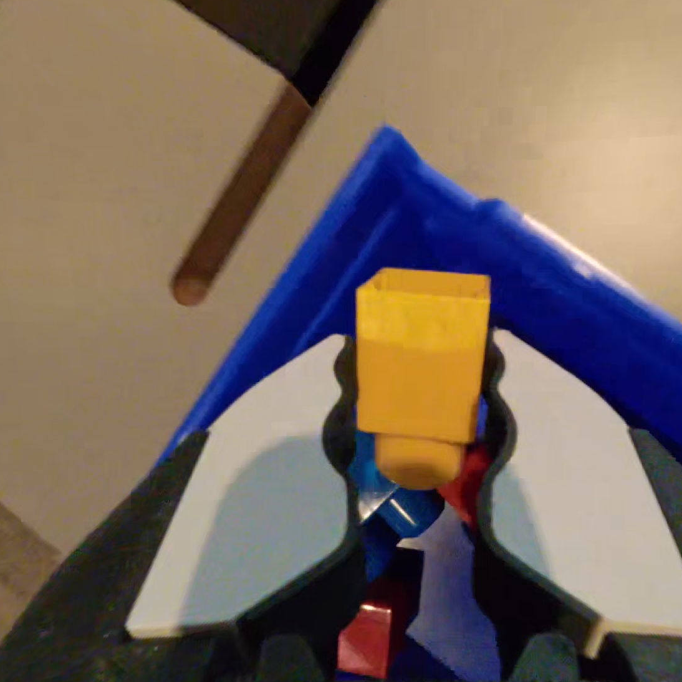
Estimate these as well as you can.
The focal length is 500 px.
Of pixel (x=525, y=436) and pixel (x=409, y=676), the one farther from the camera is pixel (x=409, y=676).
The camera sees pixel (x=385, y=632) at a depth of 0.194 m.
The estimated depth of pixel (x=591, y=0) from the camera is 0.209 m.
Pixel (x=540, y=553) has a depth from the camera of 0.066 m.
Of pixel (x=119, y=217) and pixel (x=396, y=275), the one sitting further away is pixel (x=119, y=217).
